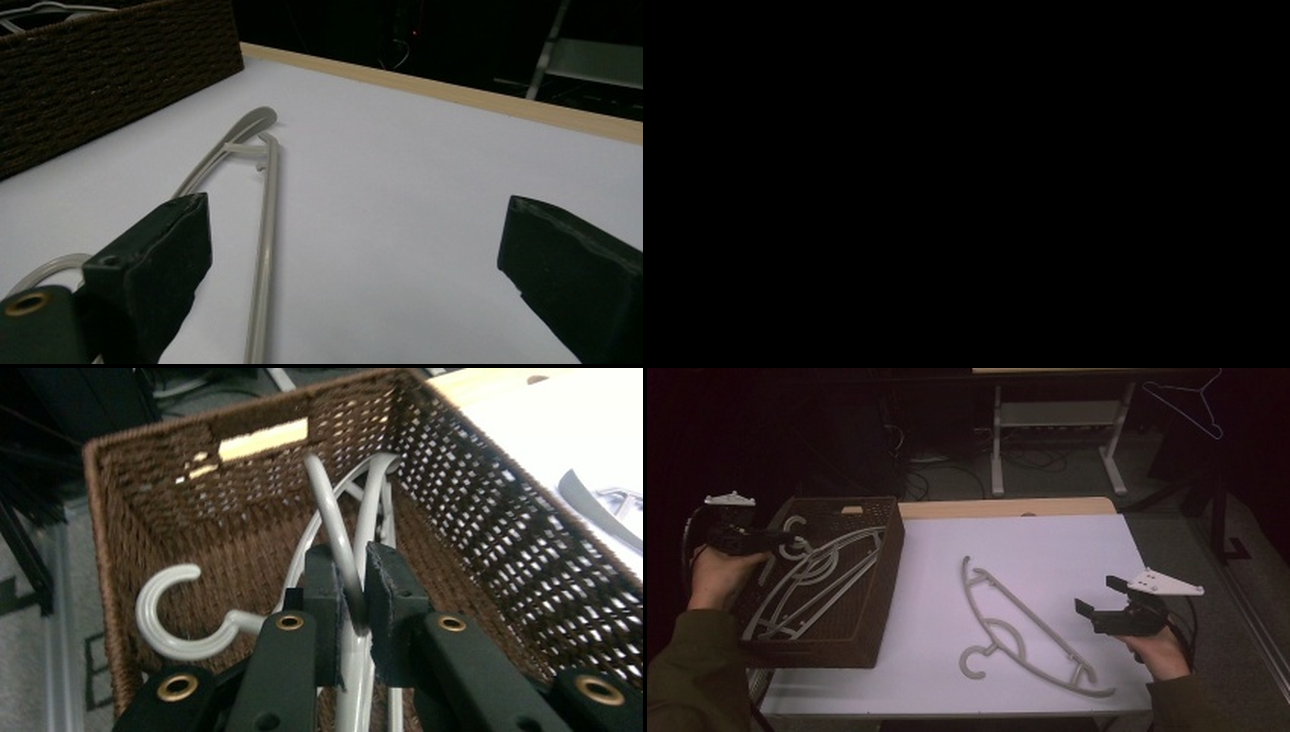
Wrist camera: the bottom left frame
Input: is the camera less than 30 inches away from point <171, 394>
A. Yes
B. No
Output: B
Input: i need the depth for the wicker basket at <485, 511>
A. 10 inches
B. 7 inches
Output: A
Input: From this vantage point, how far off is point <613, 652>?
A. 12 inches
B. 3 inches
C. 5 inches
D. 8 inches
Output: D
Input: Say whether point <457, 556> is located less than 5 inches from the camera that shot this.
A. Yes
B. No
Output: B
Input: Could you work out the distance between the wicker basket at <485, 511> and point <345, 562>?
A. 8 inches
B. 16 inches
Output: A
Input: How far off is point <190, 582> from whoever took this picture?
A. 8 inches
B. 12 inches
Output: B
